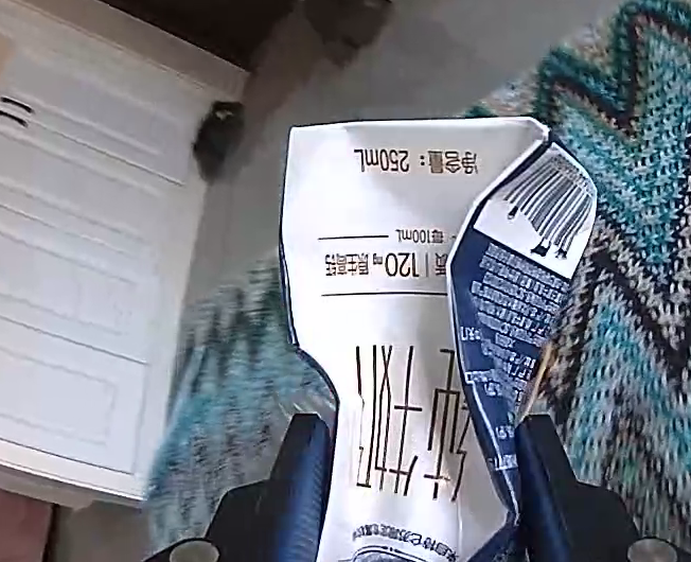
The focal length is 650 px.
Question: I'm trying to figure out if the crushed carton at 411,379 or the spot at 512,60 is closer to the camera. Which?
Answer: The crushed carton at 411,379

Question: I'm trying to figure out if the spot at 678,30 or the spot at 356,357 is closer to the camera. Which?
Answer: The spot at 356,357

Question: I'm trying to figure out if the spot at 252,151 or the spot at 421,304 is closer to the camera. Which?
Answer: The spot at 421,304

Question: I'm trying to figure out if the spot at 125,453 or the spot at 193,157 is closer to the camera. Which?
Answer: The spot at 125,453

